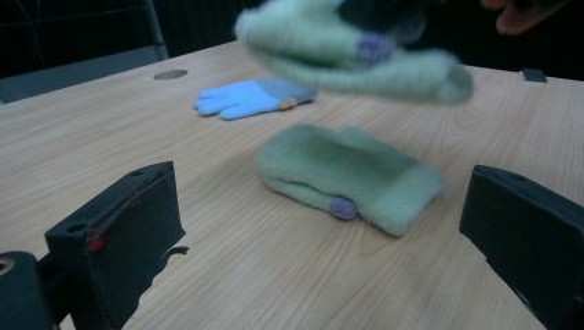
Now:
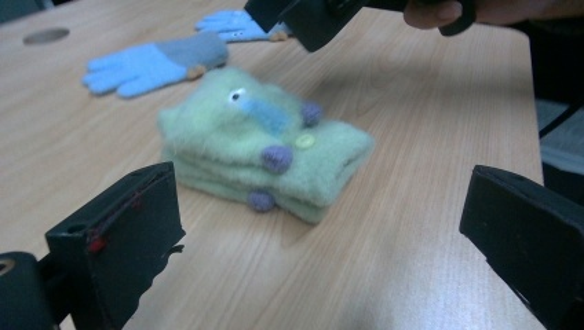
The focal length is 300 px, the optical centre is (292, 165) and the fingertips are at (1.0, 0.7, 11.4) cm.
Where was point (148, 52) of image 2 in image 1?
[248, 87]
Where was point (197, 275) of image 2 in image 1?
[276, 267]
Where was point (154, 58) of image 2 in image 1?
[253, 91]
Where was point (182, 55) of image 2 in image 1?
[276, 90]
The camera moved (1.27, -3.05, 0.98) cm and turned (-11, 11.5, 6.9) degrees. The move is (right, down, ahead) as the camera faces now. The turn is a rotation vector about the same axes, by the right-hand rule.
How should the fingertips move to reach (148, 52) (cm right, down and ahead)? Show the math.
Same point in image 1: (248, 87)
Lens distortion: small
Corrected for the turn = (248, 87) rotated by (11, -11.5, -6.9) degrees = (164, 25)
Shift in y = 25 − 52 = -27 px
Pixels from centre = 25 − 165 = -140 px
Depth = (focal length × move down − pixels from centre × move ahead) ÷ shift = (300 × (-3.05) − (-140) × 0.98) ÷ (-27) = (-915 − (-137.2)) ÷ (-27) = -777.8 ÷ (-27) = 28.8 cm
Right of the camera ≈ -14.0 cm
Down from the camera ≈ -10.9 cm
From the fingertips = (right, down, depth) − fingertips = (-14.0, -10.9, 28.8) − (1.0, 0.7, 11.4) = (-15.0, -11.6, 17.4) cm
Would closing now pinch that exact spot? no
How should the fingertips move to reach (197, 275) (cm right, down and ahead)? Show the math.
Same point in image 1: (276, 267)
Lens distortion: small
Corrected for the turn = (276, 267) rotated by (11, -11.5, -6.9) degrees = (225, 213)
Shift in y = 213 − 275 = -62 px
Pixels from centre = 213 − 165 = 48 px
Depth = (focal length × move down − pixels from centre × move ahead) ÷ shift = (300 × (-3.05) − 48 × 0.98) ÷ (-62) = (-915 − 47.04) ÷ (-62) = -962.04 ÷ (-62) = 15.5 cm
Right of the camera = (x − centre x) × depth ÷ focal length = (197 − 292) × 15.5 ÷ 300 = -4.9 cm
Down from the camera = (y − centre y) × depth ÷ focal length = (275 − 165) × 15.5 ÷ 300 = 5.7 cm
From the fingertips = (right, down, depth) − fingertips = (-4.9, 5.7, 15.5) − (1.0, 0.7, 11.4) = (-5.9, 5.0, 4.1) cm
Would closing now pinch that exact spot? no
